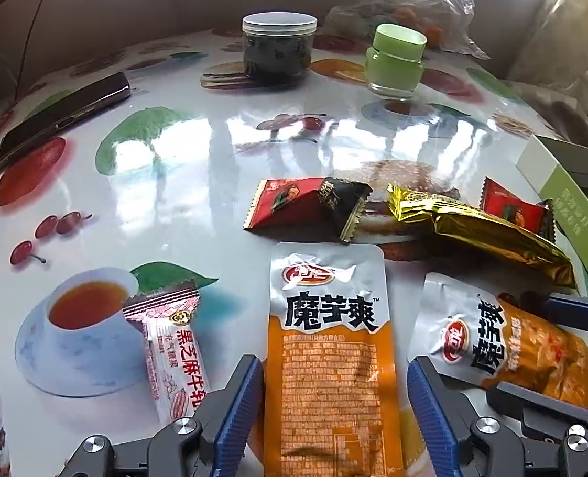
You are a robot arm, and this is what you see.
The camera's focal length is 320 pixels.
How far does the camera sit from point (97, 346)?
About 12.3 cm.

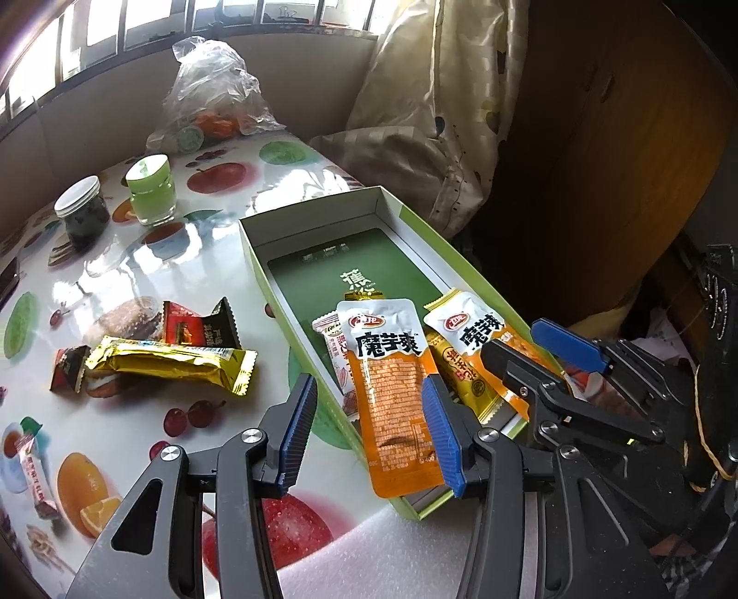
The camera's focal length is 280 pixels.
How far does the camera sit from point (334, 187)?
About 31.6 cm.

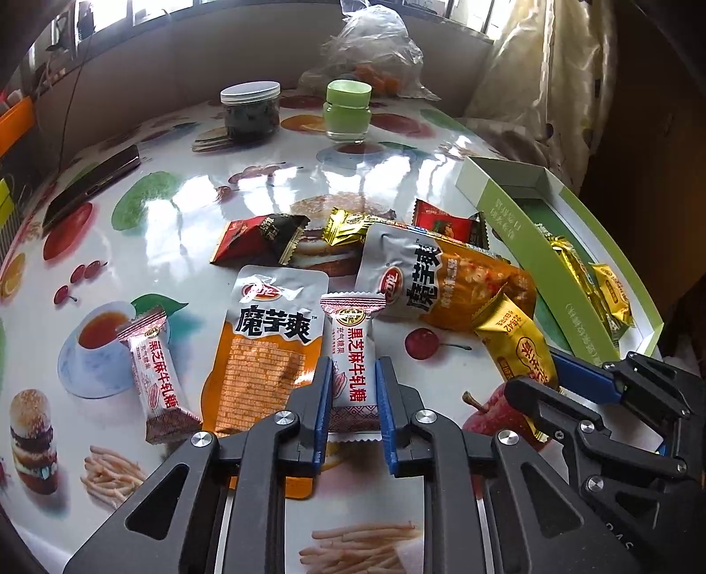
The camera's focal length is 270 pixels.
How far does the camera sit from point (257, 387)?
About 11.5 cm.

